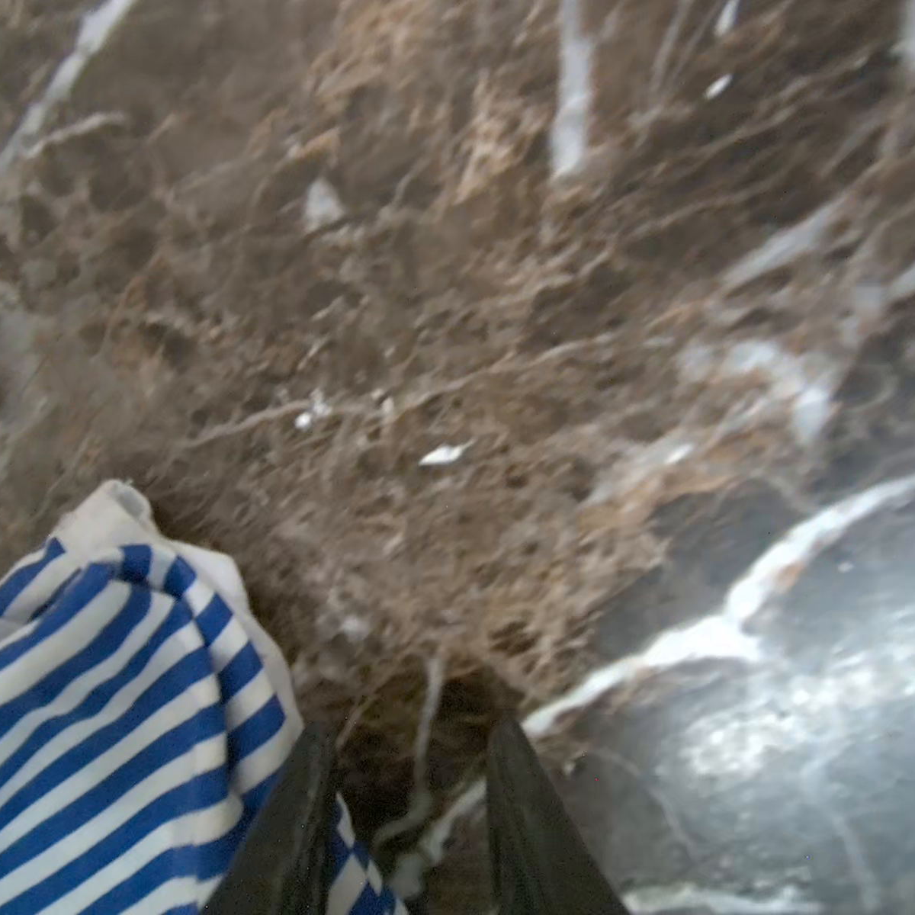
In this wrist-cam shot, is the cloth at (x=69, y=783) on the left or the right side of the fingers?

left

